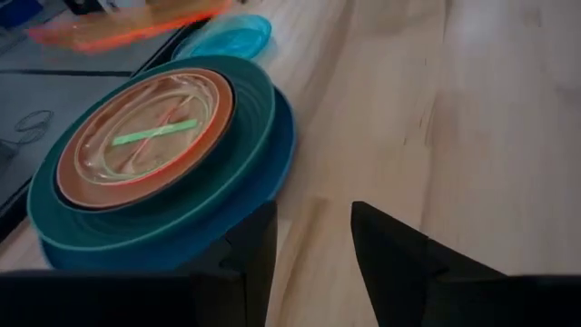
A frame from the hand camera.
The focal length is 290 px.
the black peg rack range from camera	no black peg rack in this image
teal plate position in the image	(245, 114)
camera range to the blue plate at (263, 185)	241 millimeters
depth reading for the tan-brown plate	273 millimeters
